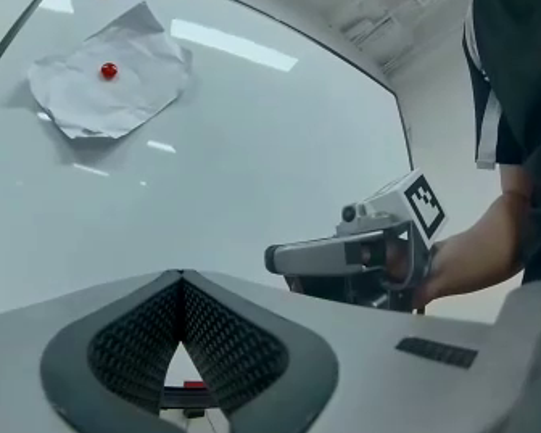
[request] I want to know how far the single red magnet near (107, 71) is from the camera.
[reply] From where the picture was taken, the single red magnet near (107, 71) is about 291 mm away.
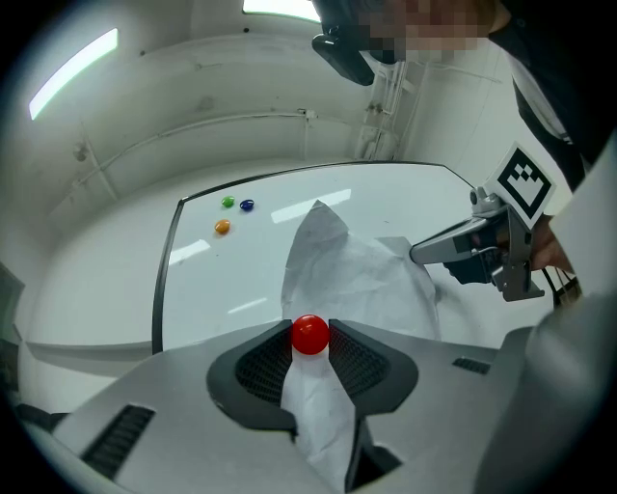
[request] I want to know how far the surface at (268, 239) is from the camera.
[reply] From where the picture was taken, the surface at (268, 239) is about 224 mm away.
